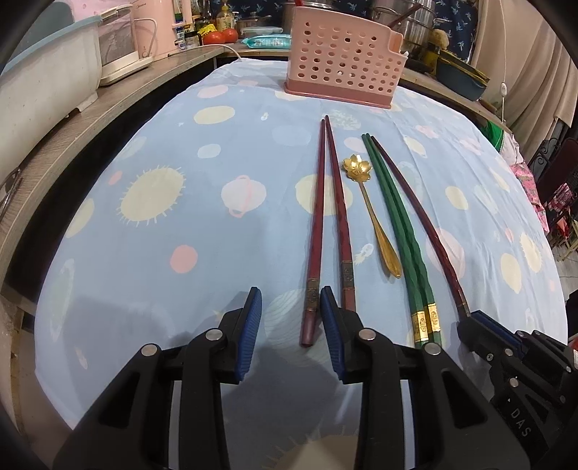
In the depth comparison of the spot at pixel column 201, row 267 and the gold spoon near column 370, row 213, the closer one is the spot at pixel column 201, row 267.
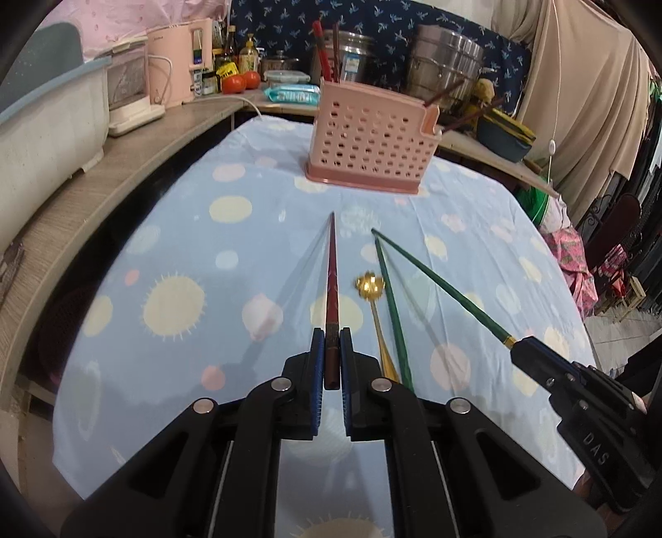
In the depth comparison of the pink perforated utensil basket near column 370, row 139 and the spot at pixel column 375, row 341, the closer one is the spot at pixel column 375, row 341.
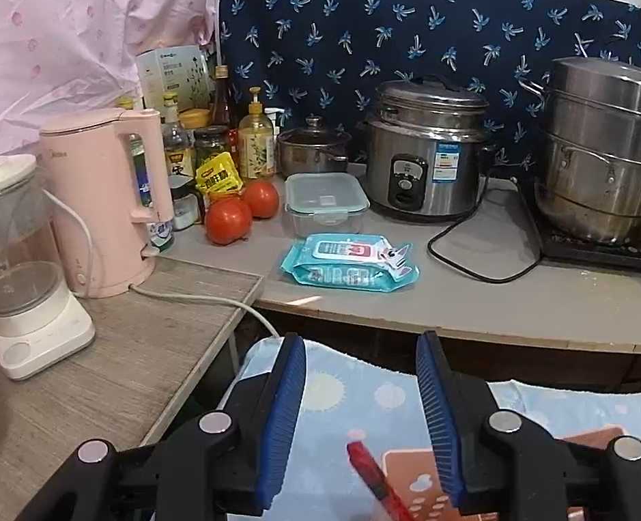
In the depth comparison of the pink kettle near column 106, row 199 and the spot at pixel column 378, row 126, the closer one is the pink kettle near column 106, row 199.
